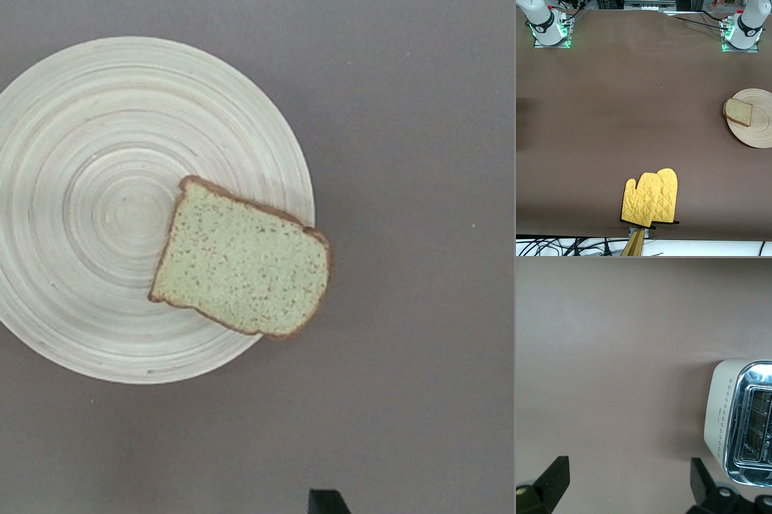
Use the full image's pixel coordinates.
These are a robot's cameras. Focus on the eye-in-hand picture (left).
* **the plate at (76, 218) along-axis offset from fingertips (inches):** 14.8
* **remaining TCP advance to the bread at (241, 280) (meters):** 0.350
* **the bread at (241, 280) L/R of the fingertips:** right
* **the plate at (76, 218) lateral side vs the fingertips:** left
